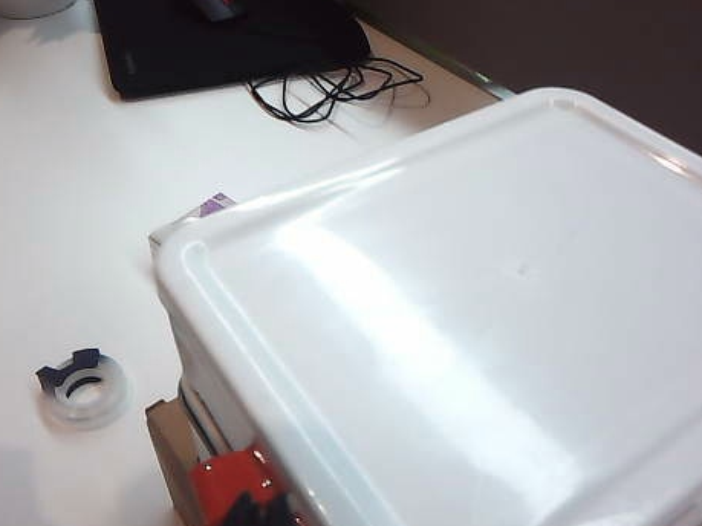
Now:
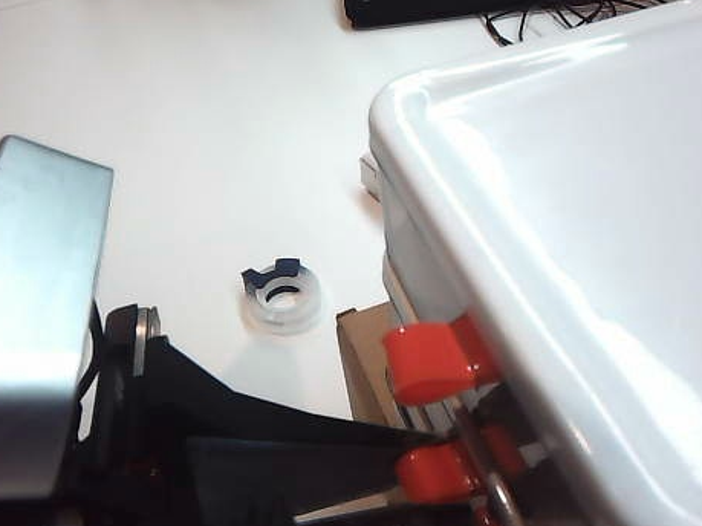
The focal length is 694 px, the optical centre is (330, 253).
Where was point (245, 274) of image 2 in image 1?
[40, 373]
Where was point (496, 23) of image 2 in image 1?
[260, 90]
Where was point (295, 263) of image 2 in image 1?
[94, 353]
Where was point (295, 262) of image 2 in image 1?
[94, 352]
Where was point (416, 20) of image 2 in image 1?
[184, 90]
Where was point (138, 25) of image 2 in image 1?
out of view
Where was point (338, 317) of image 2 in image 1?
[147, 411]
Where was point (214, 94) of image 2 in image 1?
out of view
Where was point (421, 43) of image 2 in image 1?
[192, 113]
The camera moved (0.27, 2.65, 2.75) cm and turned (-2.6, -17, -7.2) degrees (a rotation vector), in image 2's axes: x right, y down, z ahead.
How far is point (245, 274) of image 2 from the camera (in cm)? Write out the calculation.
Match in image 1: (40, 373)
Lens distortion: small
With the camera's turn undone = (40, 373) rotated by (2.6, 17, 7.2) degrees = (252, 311)
Disparity in y = 311 - 274 = 37 px
Pixels from centre = 311 - 253 = 58 px
Depth = (focal length * move down - pixels from centre * move ahead) / disparity = (694 * 2.65 - 58 * 2.75) / 37 = (1839.1 - 159.5) / 37 = 1679.6 / 37 = 45.4 cm
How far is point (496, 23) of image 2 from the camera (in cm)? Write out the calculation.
Match in image 1: (260, 90)
Lens distortion: small
With the camera's turn undone = (260, 90) rotated by (2.6, 17, 7.2) degrees = (492, 58)
Disparity in y = 58 - 23 = 35 px
Pixels from centre = 58 - 253 = -195 px
Depth = (focal length * move down - pixels from centre * move ahead) / disparity = (694 * 2.65 - (-195) * 2.75) / 35 = (1839.1 - (-536.25)) / 35 = 2375.35 / 35 = 67.9 cm
